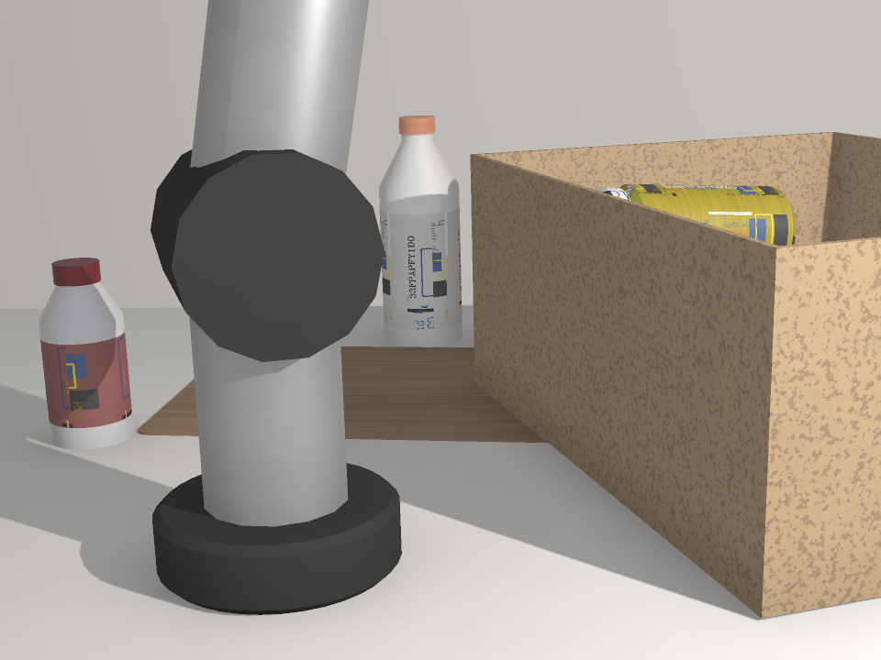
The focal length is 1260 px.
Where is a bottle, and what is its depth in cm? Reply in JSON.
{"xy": [84, 359], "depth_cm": 80.5}
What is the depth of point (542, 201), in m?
0.772
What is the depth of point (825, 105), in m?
3.155
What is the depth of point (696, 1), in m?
3.208
